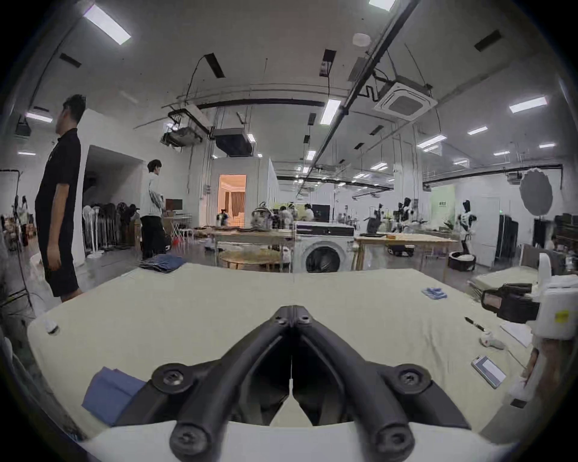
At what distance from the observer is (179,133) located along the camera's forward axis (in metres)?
4.25

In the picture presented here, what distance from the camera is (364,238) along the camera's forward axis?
5.458ft

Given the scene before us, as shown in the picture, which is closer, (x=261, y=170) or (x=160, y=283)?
(x=160, y=283)

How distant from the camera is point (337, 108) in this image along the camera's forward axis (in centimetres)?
319.1

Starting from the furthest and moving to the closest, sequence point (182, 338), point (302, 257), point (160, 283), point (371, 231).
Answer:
point (371, 231), point (302, 257), point (160, 283), point (182, 338)

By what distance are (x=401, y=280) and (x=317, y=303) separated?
0.65 meters

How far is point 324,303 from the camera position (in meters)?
0.72

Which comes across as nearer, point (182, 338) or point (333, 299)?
point (182, 338)

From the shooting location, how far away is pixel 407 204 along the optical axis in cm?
389.7

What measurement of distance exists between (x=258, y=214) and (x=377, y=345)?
5.462 ft

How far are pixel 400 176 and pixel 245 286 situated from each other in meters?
7.50

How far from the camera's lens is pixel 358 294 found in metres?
0.81

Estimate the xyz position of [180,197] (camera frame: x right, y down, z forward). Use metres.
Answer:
(-4.011, -1.271, 5.441)

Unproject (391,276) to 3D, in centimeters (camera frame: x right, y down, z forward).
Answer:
(71.0, 31.1, 103.4)

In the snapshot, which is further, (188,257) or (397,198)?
(397,198)

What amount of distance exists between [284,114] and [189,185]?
498.0 cm

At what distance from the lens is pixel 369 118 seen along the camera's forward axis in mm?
5831

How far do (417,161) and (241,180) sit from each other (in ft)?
24.61

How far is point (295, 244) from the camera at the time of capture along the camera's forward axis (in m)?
1.63

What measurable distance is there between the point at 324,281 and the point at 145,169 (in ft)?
18.26

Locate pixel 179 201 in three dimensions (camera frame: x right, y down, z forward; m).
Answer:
(-3.715, -1.012, 4.986)

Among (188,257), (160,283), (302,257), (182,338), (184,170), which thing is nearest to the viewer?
(182,338)

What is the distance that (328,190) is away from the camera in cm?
843.6
